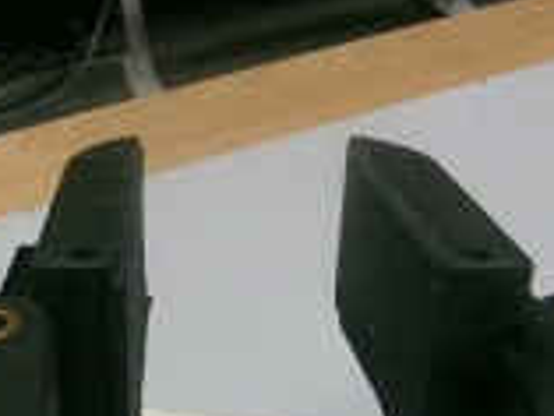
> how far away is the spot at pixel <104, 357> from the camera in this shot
3.2 inches
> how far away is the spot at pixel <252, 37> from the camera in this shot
81.6 inches
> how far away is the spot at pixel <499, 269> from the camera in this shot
3.2 inches
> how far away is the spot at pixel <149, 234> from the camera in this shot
11.3 inches
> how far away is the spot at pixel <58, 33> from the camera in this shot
78.0 inches
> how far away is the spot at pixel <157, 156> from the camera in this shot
14.2 inches
